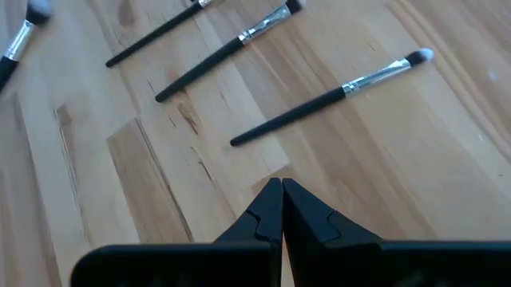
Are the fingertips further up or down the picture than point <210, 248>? Up.
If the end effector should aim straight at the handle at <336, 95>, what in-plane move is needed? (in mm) Right 37 mm, up 27 mm.
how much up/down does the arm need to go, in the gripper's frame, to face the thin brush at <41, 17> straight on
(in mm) Up 86 mm.
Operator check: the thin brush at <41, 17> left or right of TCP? Left.
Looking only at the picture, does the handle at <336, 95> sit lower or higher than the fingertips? Higher.
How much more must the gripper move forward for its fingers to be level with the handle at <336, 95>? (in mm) 69 mm.
